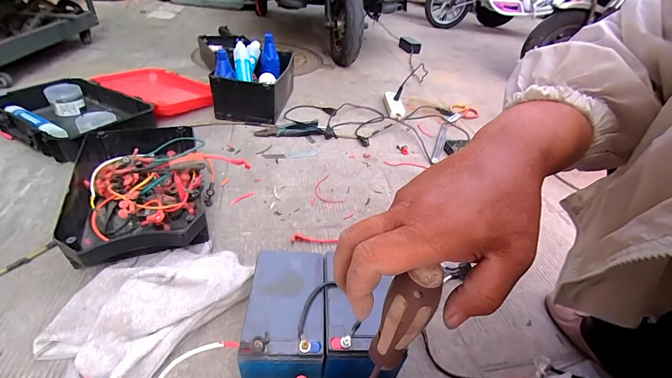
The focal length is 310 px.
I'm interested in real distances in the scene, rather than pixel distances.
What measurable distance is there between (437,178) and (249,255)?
0.455m

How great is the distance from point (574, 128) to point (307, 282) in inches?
13.43

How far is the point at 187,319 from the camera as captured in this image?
437 mm

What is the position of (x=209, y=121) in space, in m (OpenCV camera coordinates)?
(-0.380, -0.205, 0.946)

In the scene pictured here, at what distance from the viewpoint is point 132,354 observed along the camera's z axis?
400 millimetres

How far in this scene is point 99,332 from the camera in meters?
0.418

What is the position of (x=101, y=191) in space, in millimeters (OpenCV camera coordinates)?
(-444, 4, 596)

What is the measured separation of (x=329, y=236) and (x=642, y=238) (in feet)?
1.605

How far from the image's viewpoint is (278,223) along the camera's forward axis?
0.651m

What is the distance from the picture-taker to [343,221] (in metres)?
0.683

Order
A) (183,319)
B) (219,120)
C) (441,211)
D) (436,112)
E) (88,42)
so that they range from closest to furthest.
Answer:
1. (441,211)
2. (183,319)
3. (219,120)
4. (436,112)
5. (88,42)

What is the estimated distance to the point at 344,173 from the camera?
0.798m

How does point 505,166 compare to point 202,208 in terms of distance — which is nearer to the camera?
point 505,166

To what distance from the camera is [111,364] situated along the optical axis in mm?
404

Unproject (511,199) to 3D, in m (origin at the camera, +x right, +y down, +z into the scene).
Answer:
(0.105, 0.006, 0.187)

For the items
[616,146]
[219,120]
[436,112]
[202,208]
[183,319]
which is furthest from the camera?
[436,112]

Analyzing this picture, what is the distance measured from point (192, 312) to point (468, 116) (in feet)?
3.510

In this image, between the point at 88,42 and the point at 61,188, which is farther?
the point at 88,42

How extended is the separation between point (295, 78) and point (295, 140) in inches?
17.23

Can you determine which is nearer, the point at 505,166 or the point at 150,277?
the point at 505,166

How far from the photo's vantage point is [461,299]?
7.44 inches

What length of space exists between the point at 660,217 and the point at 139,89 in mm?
1401

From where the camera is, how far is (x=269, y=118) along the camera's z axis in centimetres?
95.9
